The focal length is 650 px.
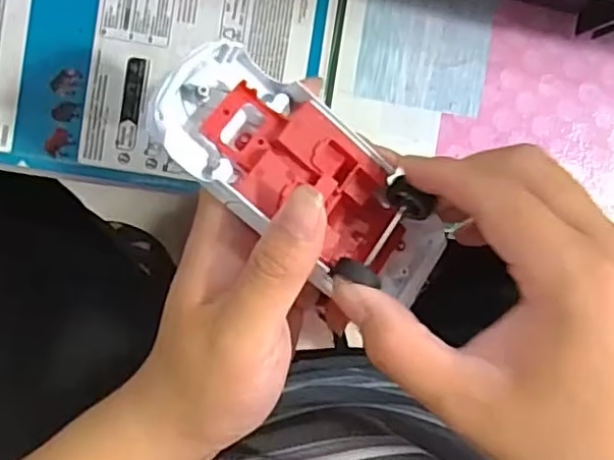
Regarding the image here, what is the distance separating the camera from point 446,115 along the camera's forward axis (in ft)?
1.153

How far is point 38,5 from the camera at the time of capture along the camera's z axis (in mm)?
333

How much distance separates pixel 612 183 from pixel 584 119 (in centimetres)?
4.0

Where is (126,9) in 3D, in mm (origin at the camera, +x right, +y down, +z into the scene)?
(-92, -112, 336)

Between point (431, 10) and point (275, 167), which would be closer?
point (275, 167)

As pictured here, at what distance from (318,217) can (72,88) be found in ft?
0.578

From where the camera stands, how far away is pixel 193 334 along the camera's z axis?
0.790ft

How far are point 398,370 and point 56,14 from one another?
0.248 m

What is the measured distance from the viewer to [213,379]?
24.0 cm

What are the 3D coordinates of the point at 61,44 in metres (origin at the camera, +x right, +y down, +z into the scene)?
(-0.124, -0.094, 0.334)

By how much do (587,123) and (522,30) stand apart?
0.063 metres

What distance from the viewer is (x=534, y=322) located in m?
0.213

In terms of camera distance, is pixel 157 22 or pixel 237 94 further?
pixel 157 22

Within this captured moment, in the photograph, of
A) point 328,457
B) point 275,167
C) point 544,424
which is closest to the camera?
point 544,424

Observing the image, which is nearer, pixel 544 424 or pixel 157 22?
pixel 544 424

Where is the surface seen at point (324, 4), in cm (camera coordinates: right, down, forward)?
(0.9, -11.9, 34.4)

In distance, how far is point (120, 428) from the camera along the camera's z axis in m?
0.264

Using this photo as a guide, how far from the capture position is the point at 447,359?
0.225 metres

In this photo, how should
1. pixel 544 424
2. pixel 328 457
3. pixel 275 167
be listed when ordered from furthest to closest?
pixel 328 457 → pixel 275 167 → pixel 544 424

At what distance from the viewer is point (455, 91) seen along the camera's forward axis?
35.0cm

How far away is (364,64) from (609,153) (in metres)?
0.146

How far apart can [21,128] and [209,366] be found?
17.7cm

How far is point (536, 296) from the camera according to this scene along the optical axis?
0.211 meters
